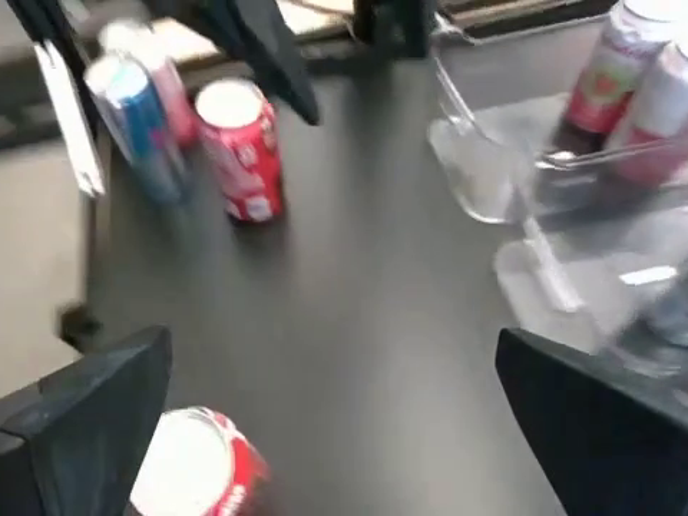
Prompt: Planning a pinch grasp: is the silver-blue can at (116, 79) narrower than the 70 millimeters finger gap?
Response: Yep

Prompt: Before I go further, how long is the silver-blue can at (116, 79)?
Response: Approximately 149 millimeters

